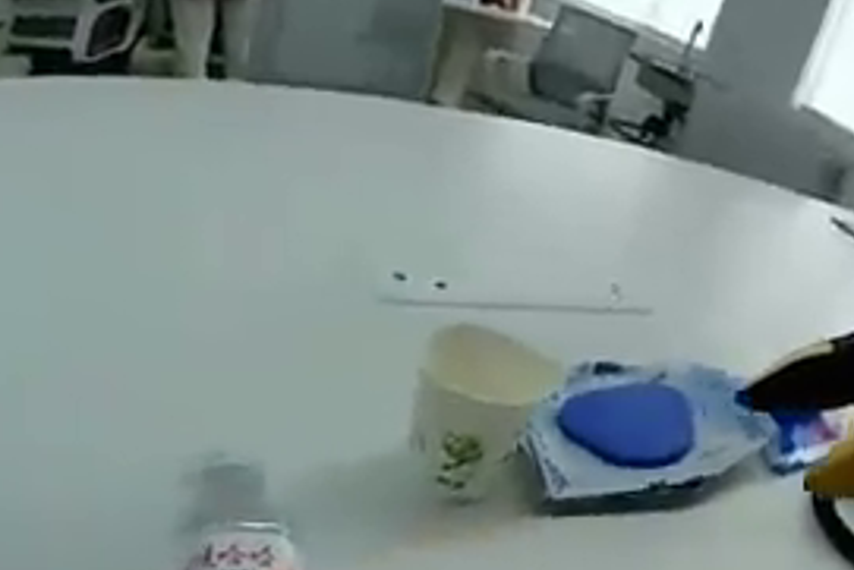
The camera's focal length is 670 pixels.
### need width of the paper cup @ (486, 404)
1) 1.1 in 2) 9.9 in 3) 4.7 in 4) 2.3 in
4

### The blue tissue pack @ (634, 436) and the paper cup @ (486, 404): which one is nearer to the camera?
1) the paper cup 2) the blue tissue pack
1

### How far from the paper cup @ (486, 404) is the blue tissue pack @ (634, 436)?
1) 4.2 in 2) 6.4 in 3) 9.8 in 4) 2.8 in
2

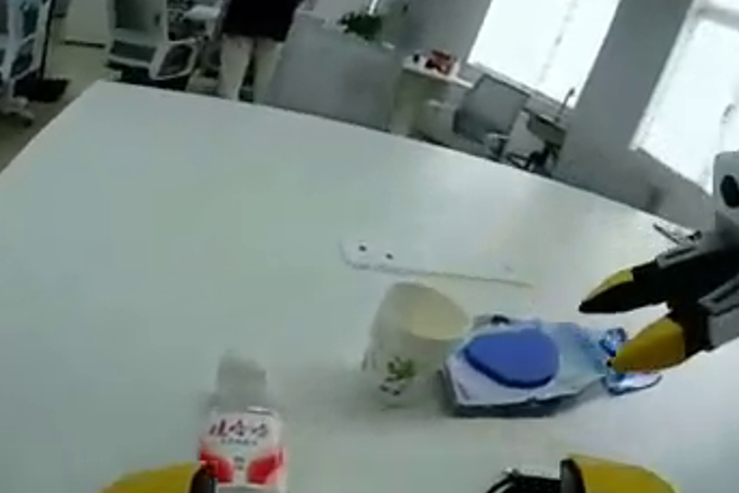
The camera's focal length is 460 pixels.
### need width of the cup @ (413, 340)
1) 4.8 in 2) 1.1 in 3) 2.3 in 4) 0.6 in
3

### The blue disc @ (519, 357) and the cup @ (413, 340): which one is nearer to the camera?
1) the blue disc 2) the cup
2

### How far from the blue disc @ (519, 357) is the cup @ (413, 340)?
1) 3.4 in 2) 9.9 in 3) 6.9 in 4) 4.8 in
3

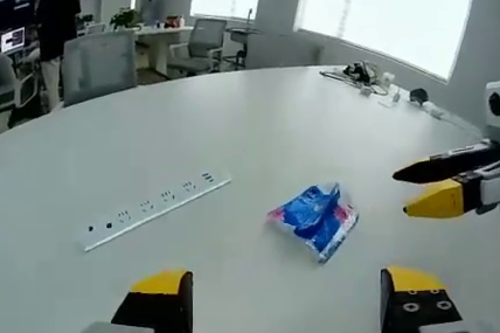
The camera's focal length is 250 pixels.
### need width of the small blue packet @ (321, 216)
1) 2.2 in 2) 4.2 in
2

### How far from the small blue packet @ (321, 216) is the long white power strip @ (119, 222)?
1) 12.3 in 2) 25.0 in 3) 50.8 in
1

